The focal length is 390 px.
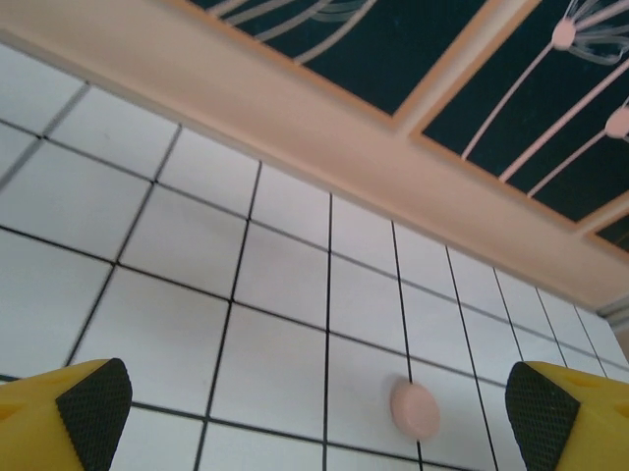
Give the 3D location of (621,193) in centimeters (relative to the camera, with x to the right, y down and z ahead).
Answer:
(43.3, -6.2, 53.9)

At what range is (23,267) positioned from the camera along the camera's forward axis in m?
0.28

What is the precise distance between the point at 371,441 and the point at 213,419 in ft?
0.46

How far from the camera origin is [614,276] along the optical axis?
2.213 ft

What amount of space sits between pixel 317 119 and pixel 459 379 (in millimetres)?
342

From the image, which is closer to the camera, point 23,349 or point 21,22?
point 23,349

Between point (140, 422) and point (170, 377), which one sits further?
point (170, 377)

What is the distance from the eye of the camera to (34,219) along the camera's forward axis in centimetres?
29.9

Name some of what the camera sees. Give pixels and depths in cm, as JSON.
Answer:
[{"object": "pink case", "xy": [415, 410], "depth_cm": 35.3}]

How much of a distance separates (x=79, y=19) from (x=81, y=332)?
0.33 metres

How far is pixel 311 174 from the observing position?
51.1 centimetres

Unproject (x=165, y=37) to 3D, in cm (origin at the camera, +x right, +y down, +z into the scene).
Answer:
(-15.5, -21.2, 40.7)

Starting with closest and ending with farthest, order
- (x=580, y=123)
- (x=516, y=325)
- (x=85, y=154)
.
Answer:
(x=85, y=154)
(x=580, y=123)
(x=516, y=325)

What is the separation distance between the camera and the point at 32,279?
0.28m

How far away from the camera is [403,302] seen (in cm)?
45.7

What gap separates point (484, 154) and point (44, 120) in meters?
0.49

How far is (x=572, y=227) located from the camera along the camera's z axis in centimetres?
58.9

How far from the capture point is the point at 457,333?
474mm
